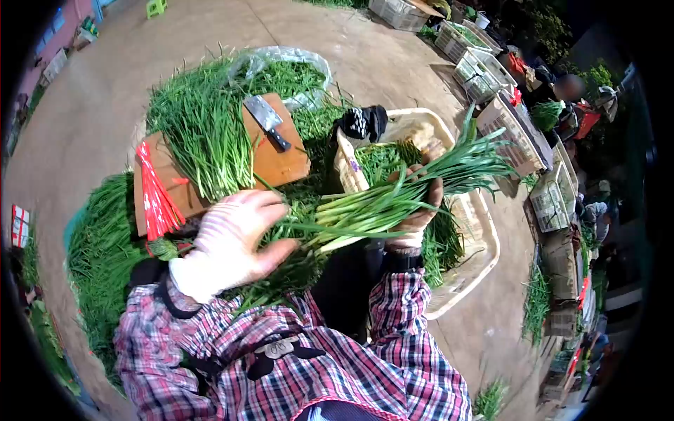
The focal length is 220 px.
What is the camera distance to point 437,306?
545 mm

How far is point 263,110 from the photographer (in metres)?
0.656

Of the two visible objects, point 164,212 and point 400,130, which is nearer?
point 164,212

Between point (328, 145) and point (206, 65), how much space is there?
1025mm

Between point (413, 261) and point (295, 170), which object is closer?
point (413, 261)

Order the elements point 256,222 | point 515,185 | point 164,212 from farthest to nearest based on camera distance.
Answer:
point 515,185, point 164,212, point 256,222

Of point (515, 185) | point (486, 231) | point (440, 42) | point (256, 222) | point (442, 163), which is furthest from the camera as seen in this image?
point (440, 42)

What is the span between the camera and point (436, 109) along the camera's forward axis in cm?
127.8

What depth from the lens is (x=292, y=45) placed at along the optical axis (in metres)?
1.240

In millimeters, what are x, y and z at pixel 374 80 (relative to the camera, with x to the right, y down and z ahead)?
(280, -771, 1247)

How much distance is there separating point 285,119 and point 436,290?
775 millimetres

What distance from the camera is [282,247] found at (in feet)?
0.774

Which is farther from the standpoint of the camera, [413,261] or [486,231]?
[486,231]

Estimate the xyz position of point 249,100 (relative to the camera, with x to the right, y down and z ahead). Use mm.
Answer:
(-293, -347, 669)

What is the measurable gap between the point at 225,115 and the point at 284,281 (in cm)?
51.9

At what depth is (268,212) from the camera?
9.50 inches

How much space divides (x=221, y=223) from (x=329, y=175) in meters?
0.679

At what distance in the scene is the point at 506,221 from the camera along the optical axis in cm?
113.9

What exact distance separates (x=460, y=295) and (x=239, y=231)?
2.143 feet

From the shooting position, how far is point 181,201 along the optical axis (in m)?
0.510

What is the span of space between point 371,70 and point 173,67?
1385 mm

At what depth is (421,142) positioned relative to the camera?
86.3cm

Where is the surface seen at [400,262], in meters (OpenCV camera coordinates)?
(0.117, 0.109, 0.345)
